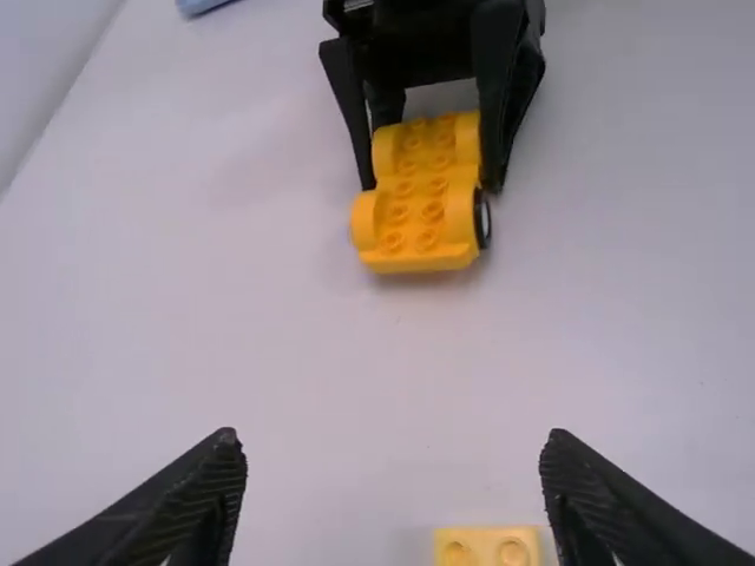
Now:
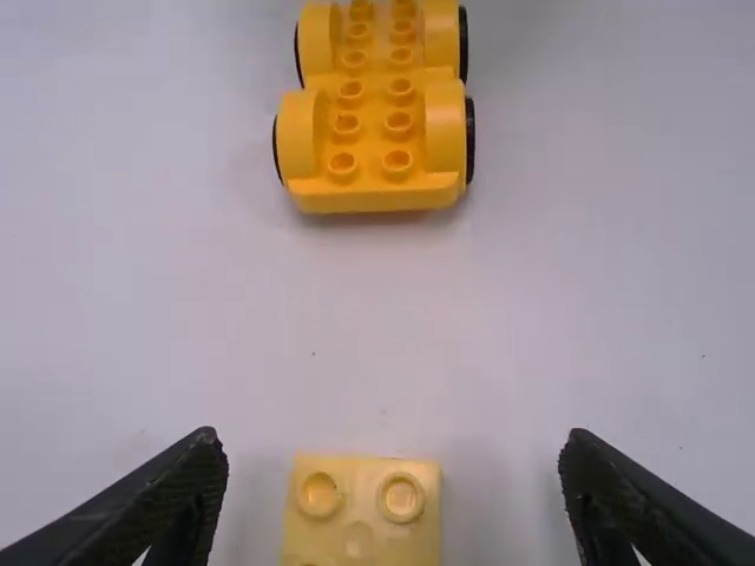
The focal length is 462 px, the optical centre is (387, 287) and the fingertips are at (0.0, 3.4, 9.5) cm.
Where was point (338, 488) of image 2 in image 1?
[468, 552]
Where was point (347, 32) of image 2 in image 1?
[406, 144]
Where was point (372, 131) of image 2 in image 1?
[414, 217]
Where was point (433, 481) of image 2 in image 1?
[533, 541]
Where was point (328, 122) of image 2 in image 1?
[386, 212]
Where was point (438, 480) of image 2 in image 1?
[536, 540]
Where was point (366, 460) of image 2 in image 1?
[483, 529]
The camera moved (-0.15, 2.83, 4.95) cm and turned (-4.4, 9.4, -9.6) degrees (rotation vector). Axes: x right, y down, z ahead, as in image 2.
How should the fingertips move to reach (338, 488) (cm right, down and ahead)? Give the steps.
Match in image 1: (468, 552)
Lens distortion: small, but the shift is too small to rely on once the turn is undone
Depth by eye ≈ 9.3 cm
Right of the camera = (x − centre x) × depth ÷ focal length = (338 − 387) × 9.3 ÷ 462 = -1.0 cm
Down from the camera = (y − centre y) × depth ÷ focal length = (488 − 287) × 9.3 ÷ 462 = 4.0 cm
Offset = (right, down, depth) − fingertips = (-1.0, 4.0, 9.3) − (0.0, 3.4, 9.5) = (-1.0, 0.6, -0.2) cm
Would closing now pinch that exact spot? yes
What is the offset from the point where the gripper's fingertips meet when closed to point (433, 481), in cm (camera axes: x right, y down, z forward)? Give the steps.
Match in image 1: (533, 541)
Lens distortion: small, but the shift is too small to rely on once the turn is undone
Depth by eye ≈ 9.5 cm
Right of the camera = (x − centre x) × depth ÷ focal length = (433 − 387) × 9.5 ÷ 462 = 0.9 cm
Down from the camera = (y − centre y) × depth ÷ focal length = (481 − 287) × 9.5 ÷ 462 = 4.0 cm
Offset = (right, down, depth) − fingertips = (0.9, 4.0, 9.5) − (0.0, 3.4, 9.5) = (0.9, 0.6, 0.0) cm
Would closing now pinch that exact spot? yes
